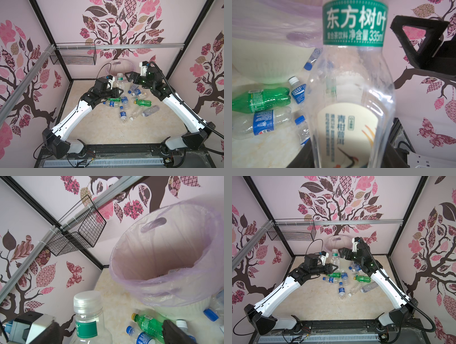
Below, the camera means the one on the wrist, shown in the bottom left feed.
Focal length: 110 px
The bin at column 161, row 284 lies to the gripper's right.
